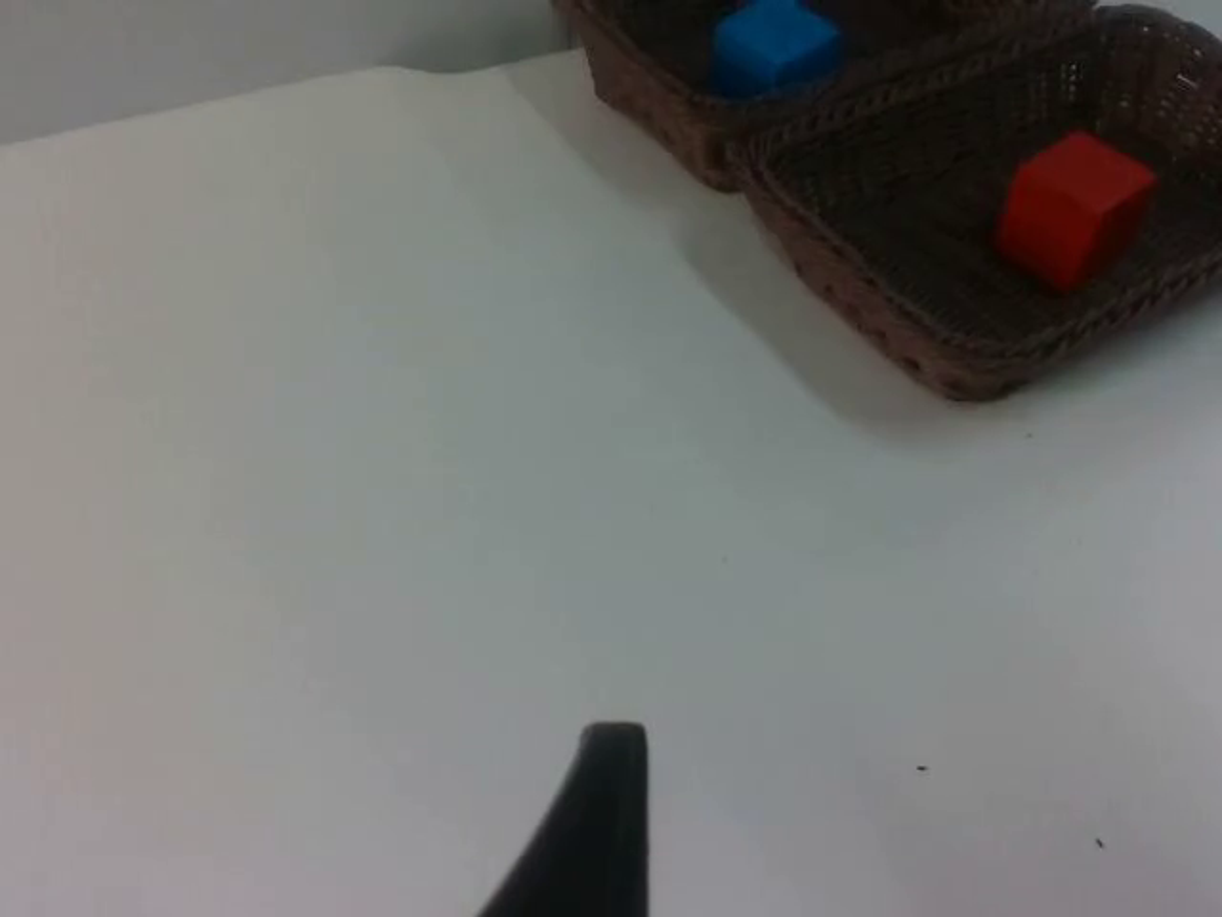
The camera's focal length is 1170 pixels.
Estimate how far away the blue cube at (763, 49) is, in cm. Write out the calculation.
True size ≈ 7.0 cm
Opposite edges: (715, 49), (842, 49)
Apparent size = 842 − 715 = 127 px
Depth = focal length × true size / apparent size = 1170 × 7.0 / 127 = 64.5 cm
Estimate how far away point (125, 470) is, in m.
0.526
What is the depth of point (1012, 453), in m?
0.533
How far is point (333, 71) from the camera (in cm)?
73.8
